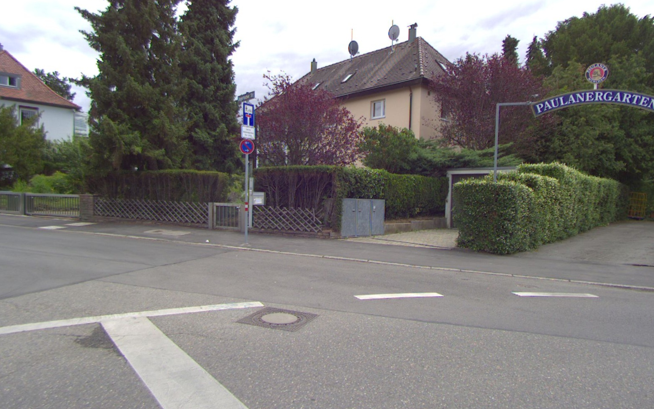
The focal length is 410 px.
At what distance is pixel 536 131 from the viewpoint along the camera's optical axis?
22.3 metres

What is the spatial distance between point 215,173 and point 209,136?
336cm

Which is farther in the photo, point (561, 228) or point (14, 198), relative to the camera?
point (14, 198)

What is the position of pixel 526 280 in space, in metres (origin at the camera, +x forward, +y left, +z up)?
(8.31, -3.96, -1.45)

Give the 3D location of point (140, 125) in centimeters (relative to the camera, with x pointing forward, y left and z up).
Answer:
(1587, 737, 300)

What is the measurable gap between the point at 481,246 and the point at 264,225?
6813mm

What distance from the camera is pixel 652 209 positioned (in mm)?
24199

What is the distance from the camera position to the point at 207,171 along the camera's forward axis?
48.1ft

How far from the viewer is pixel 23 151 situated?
2382 centimetres

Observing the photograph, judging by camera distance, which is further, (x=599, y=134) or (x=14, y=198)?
(x=599, y=134)

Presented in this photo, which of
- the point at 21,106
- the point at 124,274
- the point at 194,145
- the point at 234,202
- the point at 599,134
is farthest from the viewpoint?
the point at 21,106

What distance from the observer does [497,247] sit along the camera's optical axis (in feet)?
37.7

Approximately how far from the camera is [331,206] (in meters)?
13.4

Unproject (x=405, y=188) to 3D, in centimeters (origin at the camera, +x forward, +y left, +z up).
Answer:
(1595, -302, 58)

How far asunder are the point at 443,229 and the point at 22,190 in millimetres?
21933

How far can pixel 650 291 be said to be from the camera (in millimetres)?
7768

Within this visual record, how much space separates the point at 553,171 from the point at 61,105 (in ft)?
115

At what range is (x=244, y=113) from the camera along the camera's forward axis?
38.3 ft

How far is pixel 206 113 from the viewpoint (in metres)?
17.3

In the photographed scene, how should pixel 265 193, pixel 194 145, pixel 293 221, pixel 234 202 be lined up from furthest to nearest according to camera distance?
pixel 194 145 > pixel 234 202 > pixel 265 193 > pixel 293 221

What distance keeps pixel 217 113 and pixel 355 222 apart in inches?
322

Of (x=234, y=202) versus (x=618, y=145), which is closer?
(x=234, y=202)

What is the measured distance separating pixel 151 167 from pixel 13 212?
7.52 meters
